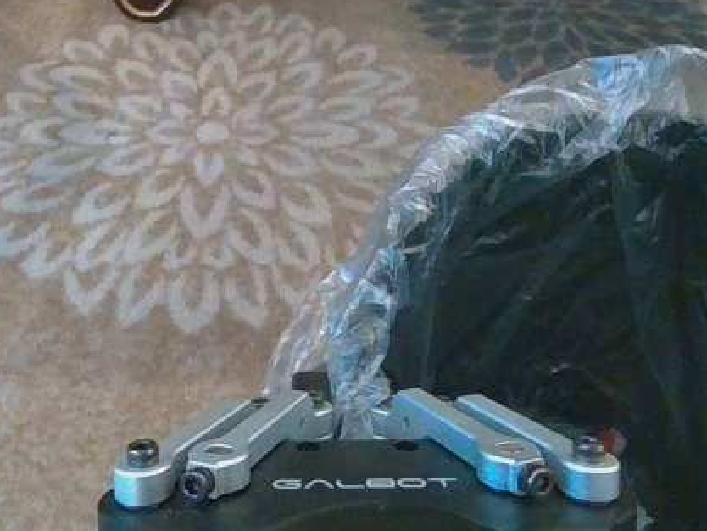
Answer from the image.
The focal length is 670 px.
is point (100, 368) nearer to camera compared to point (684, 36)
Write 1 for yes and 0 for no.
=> 1
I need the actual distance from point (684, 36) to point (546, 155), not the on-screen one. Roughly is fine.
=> around 75 centimeters
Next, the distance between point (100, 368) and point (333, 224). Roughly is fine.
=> around 23 centimeters
